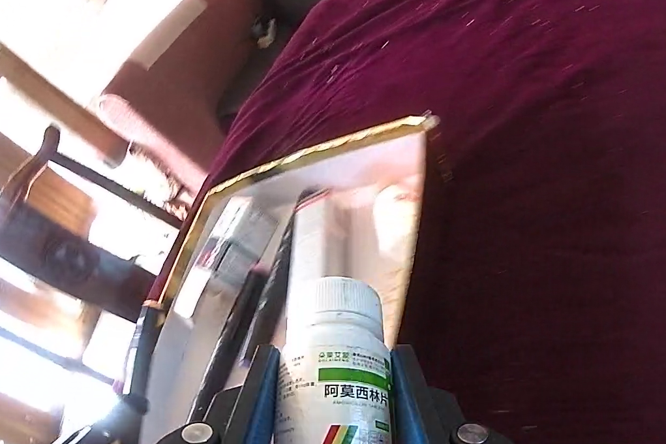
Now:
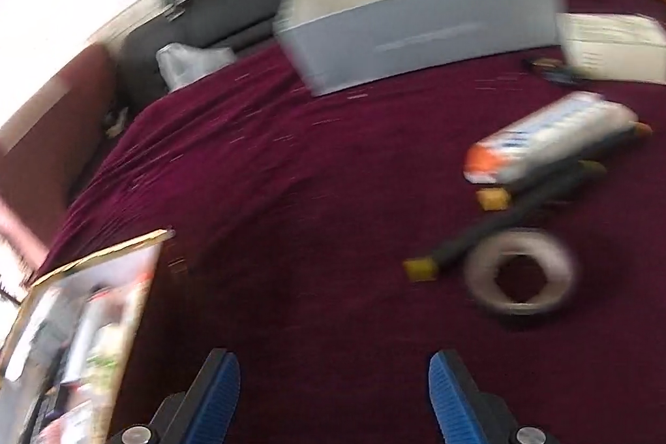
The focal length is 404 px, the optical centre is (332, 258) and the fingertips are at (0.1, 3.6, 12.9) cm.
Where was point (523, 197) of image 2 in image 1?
out of view
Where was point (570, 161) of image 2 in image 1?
out of view
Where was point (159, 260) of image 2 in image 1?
[427, 153]
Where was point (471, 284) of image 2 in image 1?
out of view
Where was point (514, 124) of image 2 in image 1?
out of view
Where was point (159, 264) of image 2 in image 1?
[428, 158]
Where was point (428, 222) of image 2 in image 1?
out of view
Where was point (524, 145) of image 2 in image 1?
out of view
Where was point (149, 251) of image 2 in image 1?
[405, 142]
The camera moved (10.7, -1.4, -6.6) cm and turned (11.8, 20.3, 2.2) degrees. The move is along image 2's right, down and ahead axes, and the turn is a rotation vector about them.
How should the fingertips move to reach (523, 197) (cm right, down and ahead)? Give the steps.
Match in image 1: out of view, so can't triangulate
Depth ≈ 23.7 cm
Right of the camera ≈ 12.3 cm
Down from the camera ≈ -3.9 cm
From the fingertips = (right, down, depth) - fingertips = (12.3, -3.9, 23.7) - (0.1, 3.6, 12.9) = (12.2, -7.5, 10.8) cm
If I closed now, would that point be between the fingertips? no
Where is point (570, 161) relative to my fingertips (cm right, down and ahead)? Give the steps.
Match in image 1: out of view, so can't triangulate
Depth ≈ 23.4 cm
Right of the camera ≈ 16.2 cm
Down from the camera ≈ -6.6 cm
From the fingertips = (right, down, depth) - fingertips = (16.2, -6.6, 23.4) - (0.1, 3.6, 12.9) = (16.1, -10.2, 10.5) cm
If I closed now, would that point be between the fingertips? no
